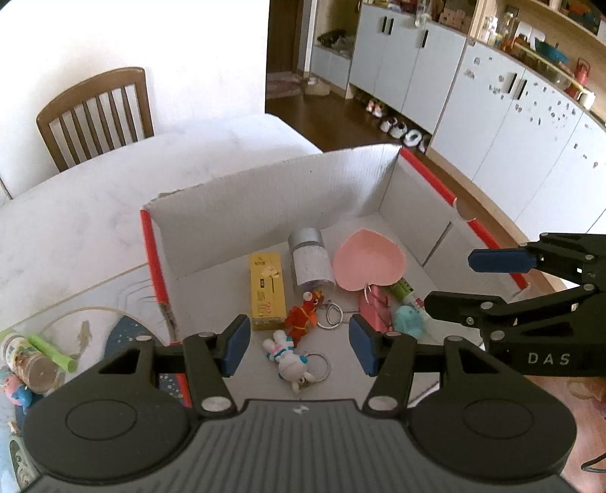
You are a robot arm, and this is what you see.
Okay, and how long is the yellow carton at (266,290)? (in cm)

Somewhere around 7.5 cm.

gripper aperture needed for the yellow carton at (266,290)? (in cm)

Somewhere near 3.0 cm.

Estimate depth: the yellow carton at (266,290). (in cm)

25.5 cm, roughly.

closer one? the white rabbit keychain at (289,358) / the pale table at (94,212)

The white rabbit keychain, I think.

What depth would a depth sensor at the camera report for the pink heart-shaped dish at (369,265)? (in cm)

Estimated at 28.4 cm.

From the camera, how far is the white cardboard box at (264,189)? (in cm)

The white cardboard box at (264,189) sits about 26.1 cm away.

